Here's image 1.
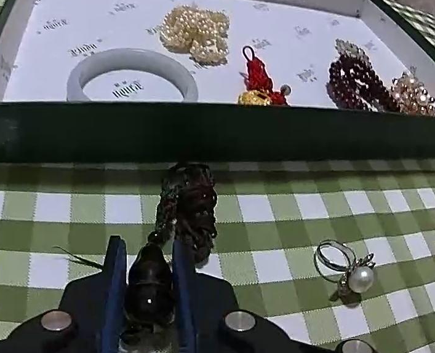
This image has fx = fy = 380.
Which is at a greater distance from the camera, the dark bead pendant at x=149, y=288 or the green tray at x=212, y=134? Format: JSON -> {"result": "green tray"}
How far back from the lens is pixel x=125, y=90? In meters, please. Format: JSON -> {"result_m": 0.199}
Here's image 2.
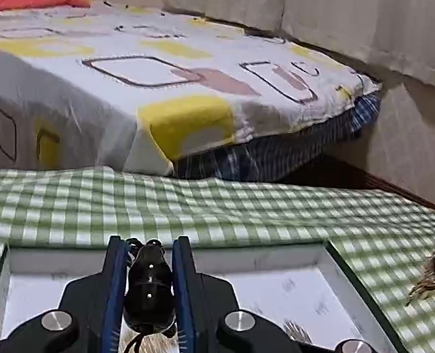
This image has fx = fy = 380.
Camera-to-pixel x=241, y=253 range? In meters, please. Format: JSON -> {"result_m": 0.377}
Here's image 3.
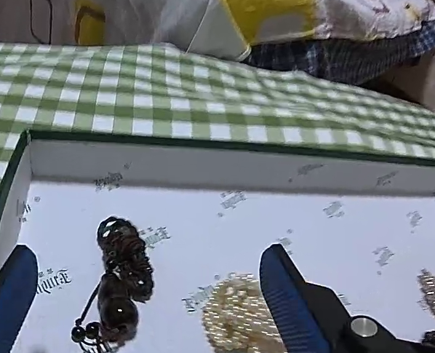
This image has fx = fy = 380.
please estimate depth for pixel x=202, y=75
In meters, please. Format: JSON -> {"result_m": 0.367}
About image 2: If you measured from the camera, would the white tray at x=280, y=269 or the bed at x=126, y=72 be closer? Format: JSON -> {"result": "white tray"}
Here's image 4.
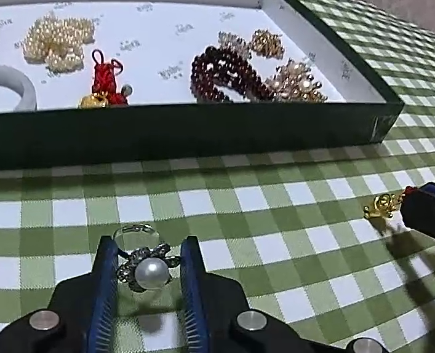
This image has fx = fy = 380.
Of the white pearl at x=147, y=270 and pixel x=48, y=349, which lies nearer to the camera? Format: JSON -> {"result": "pixel x=48, y=349"}
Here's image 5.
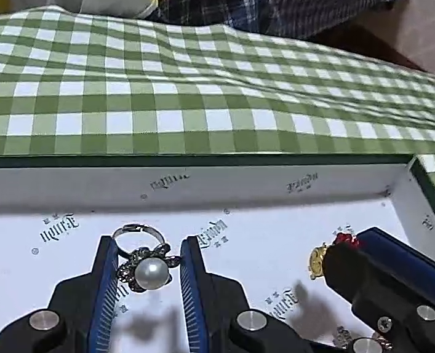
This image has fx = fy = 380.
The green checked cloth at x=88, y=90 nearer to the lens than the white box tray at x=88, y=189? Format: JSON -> {"result": false}
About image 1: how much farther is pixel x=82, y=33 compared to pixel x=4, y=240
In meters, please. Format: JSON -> {"result_m": 0.104}
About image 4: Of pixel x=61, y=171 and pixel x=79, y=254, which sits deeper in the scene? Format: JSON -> {"result": "pixel x=61, y=171"}
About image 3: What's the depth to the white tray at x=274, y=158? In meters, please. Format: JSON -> {"result_m": 0.236}
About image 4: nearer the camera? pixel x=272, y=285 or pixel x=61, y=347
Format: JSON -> {"result": "pixel x=61, y=347"}
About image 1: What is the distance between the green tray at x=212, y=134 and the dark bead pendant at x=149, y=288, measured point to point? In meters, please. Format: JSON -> {"result_m": 0.078}
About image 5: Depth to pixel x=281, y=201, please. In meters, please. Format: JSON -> {"result_m": 0.205}
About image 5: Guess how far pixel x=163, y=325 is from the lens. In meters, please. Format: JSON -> {"result_m": 0.148}
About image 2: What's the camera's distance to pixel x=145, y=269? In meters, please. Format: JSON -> {"result_m": 0.113}
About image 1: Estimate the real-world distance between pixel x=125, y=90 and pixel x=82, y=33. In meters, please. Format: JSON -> {"result_m": 0.071}
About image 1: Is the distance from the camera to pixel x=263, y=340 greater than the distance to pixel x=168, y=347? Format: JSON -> {"result": false}
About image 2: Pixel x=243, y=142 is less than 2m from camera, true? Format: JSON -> {"result": true}
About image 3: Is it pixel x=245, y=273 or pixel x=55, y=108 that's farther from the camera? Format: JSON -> {"result": "pixel x=55, y=108"}
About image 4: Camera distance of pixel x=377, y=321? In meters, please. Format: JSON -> {"result_m": 0.154}
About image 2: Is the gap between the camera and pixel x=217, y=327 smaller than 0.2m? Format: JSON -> {"result": true}
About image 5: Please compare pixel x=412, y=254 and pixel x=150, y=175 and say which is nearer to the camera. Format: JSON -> {"result": "pixel x=412, y=254"}
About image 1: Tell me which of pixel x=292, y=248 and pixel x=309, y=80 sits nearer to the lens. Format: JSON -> {"result": "pixel x=292, y=248"}
